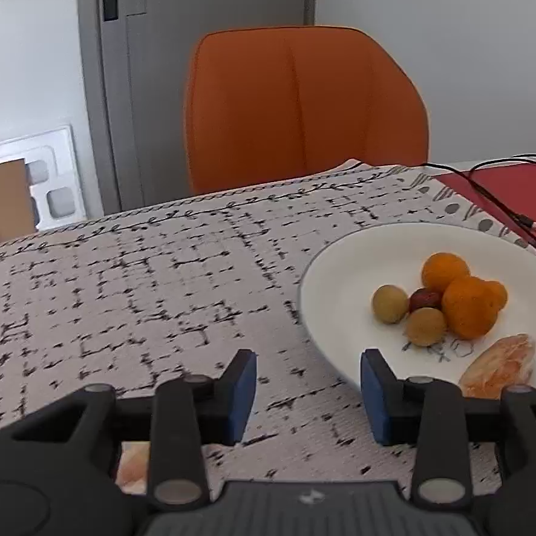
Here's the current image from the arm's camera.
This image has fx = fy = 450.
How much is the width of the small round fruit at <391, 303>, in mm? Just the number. 25
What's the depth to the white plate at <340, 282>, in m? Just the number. 0.318
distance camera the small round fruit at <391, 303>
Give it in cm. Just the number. 30.2
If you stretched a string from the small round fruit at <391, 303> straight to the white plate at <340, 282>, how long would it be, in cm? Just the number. 4.0
